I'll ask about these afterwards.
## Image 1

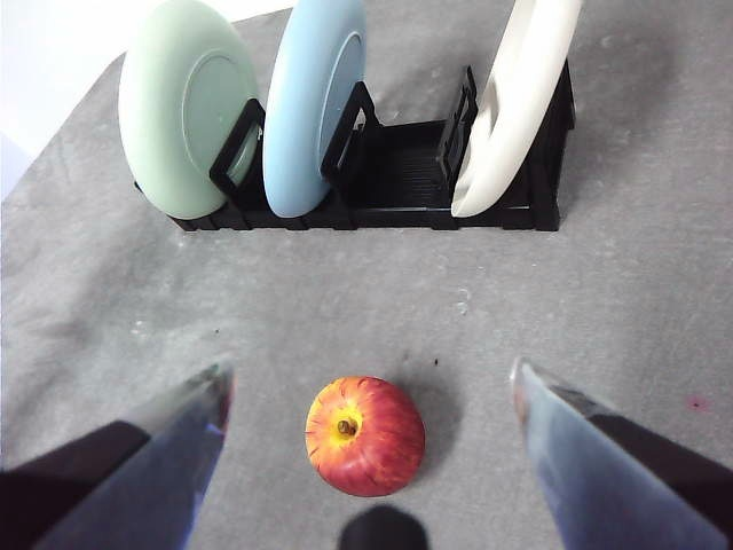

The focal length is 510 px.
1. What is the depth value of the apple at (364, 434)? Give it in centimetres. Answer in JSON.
{"answer_cm": 29.4}
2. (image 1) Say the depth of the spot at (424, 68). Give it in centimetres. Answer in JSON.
{"answer_cm": 56.2}
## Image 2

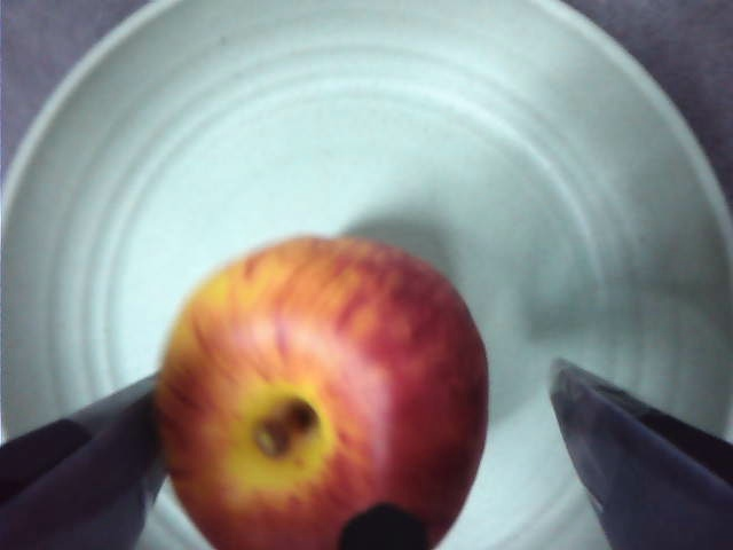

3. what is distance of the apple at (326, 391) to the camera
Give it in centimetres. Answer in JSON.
{"answer_cm": 8.4}
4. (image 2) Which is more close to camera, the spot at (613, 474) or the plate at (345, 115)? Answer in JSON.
{"answer": "spot at (613, 474)"}
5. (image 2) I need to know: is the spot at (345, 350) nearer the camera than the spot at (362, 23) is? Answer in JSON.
{"answer": true}
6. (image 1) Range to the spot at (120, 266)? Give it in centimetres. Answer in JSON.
{"answer_cm": 58.8}
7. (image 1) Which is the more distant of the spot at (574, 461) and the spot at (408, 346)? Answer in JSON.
{"answer": "spot at (408, 346)"}
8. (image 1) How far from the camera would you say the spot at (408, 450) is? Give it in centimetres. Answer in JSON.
{"answer_cm": 30.0}
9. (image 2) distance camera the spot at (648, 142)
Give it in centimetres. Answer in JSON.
{"answer_cm": 14.0}
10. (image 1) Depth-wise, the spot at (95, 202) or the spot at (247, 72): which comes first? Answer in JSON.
{"answer": "spot at (247, 72)"}
